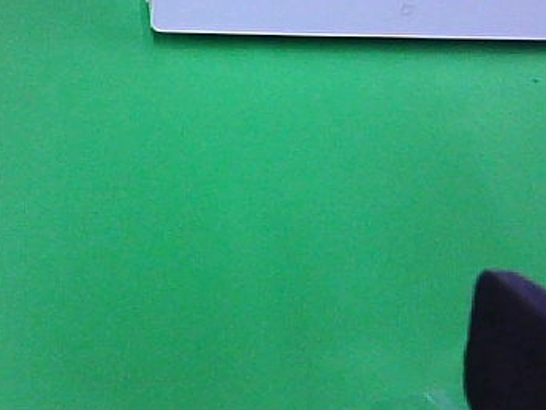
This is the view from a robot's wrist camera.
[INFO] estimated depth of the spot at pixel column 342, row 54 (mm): 526
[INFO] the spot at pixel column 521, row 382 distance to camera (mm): 112
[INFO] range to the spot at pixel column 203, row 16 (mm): 488
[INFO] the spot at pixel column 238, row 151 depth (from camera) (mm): 462
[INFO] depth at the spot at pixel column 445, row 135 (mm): 493
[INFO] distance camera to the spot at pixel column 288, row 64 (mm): 513
